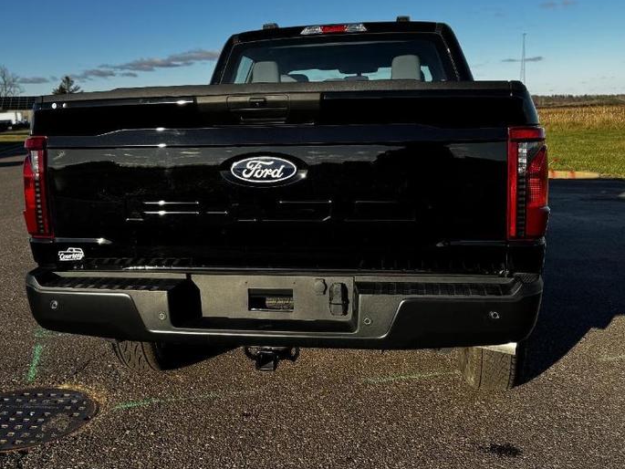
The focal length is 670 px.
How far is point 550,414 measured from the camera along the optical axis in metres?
3.32

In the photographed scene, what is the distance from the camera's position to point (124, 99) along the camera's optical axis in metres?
2.80

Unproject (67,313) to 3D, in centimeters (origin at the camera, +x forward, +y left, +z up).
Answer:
(291, 108, -35)

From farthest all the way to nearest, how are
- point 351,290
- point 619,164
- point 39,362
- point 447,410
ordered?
point 619,164
point 39,362
point 447,410
point 351,290

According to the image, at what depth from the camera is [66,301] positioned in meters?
2.88

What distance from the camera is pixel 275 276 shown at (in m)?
2.82

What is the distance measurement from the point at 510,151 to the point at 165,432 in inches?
77.8

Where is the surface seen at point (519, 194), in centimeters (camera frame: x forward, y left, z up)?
(269, -83, 16)

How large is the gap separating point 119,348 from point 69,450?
32.7 inches

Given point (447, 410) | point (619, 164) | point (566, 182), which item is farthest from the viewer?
point (619, 164)

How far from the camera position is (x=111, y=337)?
3003mm

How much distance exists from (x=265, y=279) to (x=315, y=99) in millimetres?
782

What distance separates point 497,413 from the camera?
3315mm

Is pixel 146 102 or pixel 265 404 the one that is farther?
pixel 265 404

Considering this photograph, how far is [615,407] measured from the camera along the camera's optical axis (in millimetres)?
3411

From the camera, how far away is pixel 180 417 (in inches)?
129

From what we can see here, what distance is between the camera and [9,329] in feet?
15.0

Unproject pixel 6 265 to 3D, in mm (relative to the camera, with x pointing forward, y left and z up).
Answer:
(6453, 2998, -309)

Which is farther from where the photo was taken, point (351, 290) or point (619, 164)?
point (619, 164)

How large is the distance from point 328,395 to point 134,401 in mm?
1001

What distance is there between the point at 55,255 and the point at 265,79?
222 cm

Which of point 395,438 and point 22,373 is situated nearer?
point 395,438

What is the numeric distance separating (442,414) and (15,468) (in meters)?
1.94
